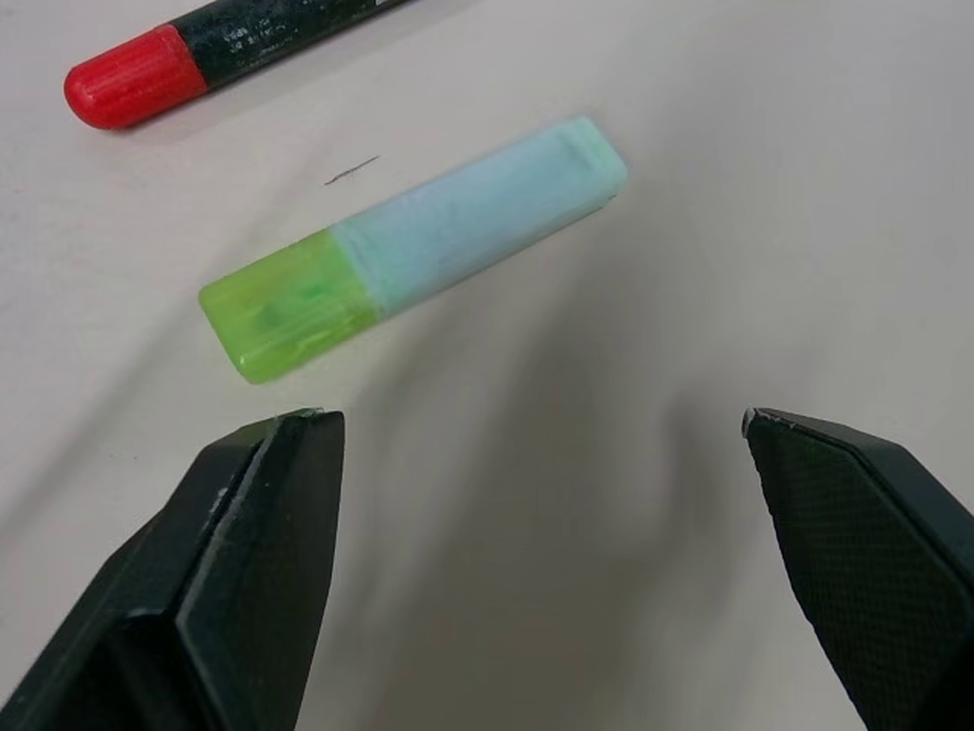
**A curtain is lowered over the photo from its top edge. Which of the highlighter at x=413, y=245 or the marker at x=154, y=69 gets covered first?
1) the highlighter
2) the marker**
2

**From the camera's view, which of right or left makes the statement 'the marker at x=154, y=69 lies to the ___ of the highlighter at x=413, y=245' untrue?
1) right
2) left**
1

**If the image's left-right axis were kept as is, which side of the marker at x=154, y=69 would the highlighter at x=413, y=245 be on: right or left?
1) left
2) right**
2

